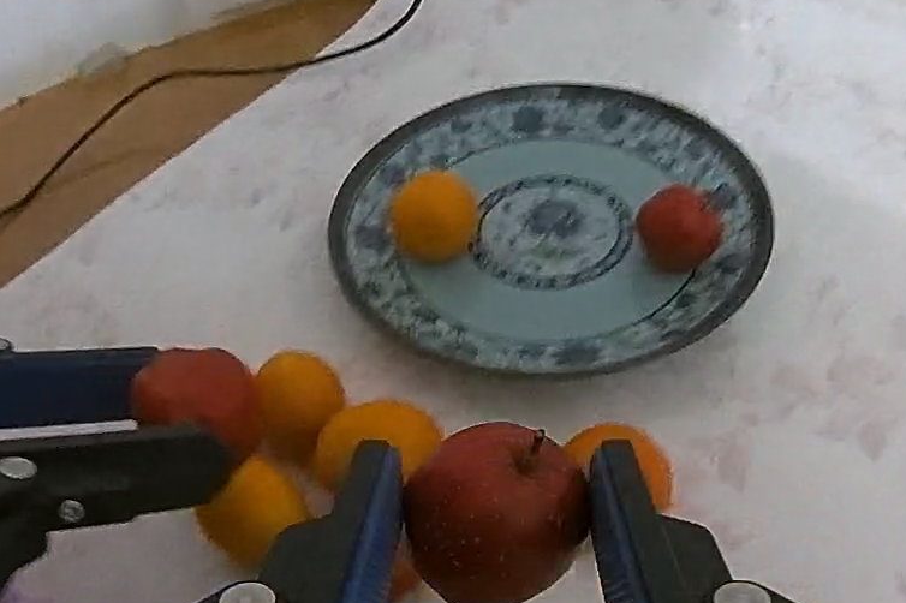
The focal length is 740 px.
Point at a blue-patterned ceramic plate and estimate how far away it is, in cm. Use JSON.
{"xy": [555, 292], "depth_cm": 27.7}
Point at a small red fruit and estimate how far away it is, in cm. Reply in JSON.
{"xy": [681, 232], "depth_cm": 26.1}
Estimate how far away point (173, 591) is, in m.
0.204
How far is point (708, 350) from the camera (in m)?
0.256
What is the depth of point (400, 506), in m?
0.115
